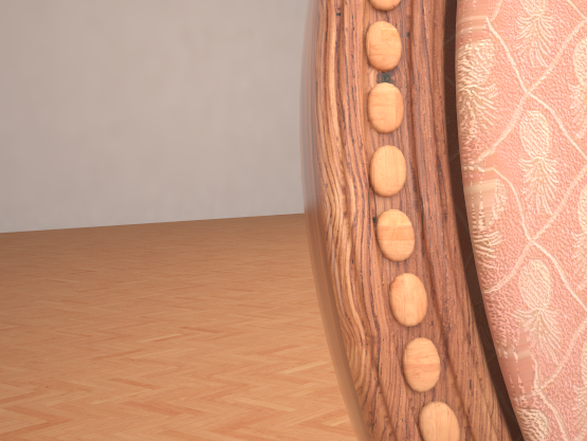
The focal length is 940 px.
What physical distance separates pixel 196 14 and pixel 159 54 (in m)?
1.00

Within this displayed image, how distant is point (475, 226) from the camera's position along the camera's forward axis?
206 mm

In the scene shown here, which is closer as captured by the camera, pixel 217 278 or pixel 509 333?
pixel 509 333

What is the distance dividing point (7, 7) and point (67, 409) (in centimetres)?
961

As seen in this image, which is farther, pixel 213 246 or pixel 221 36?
pixel 221 36

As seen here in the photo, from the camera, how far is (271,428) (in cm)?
268

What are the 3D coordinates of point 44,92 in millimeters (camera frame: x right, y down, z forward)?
(-3179, -1640, 11994)

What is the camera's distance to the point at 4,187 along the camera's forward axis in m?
11.6

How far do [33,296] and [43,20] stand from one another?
7217mm

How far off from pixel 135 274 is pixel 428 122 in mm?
6625

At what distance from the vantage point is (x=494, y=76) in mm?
204

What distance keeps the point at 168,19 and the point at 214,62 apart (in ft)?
3.55

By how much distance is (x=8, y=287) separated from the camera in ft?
19.9

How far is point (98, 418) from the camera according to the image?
283 cm

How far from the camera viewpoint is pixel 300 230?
11.5m

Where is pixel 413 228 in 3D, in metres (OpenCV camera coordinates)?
(0.03, 0.00, 0.21)

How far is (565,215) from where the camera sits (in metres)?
0.20

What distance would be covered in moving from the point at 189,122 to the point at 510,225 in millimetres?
13922

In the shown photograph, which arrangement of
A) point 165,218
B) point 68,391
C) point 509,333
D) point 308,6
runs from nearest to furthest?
point 509,333
point 308,6
point 68,391
point 165,218

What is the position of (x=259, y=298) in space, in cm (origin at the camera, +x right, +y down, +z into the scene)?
(-19, 44, 537)

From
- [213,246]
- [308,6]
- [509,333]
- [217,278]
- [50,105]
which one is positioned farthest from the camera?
[50,105]

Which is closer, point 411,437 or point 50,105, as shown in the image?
point 411,437

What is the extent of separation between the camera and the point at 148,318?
15.4 ft
